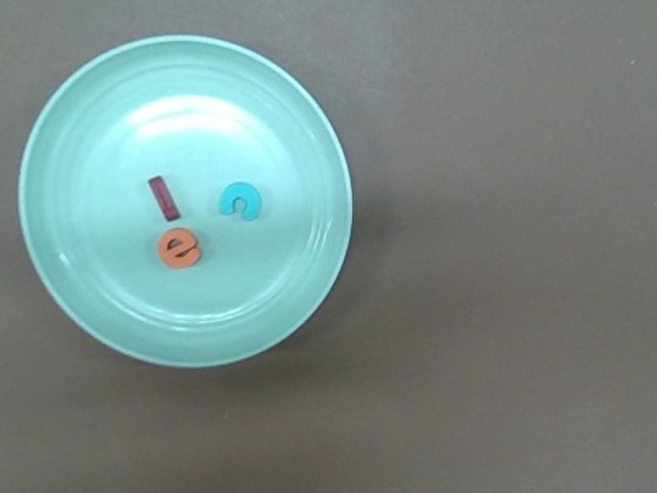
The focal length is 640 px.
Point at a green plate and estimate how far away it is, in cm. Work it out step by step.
Location: (192, 110)
Endpoints: (20, 201), (351, 201)
Apparent span = 351 - 20 = 331 px
Actual span: about 19.5 cm
Distance from the camera = focal length * actual span / apparent span = 640 * 19.5 / 331 = 37.7 cm
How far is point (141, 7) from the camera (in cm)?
36.9
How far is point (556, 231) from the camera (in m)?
0.418
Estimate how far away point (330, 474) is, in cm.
46.0
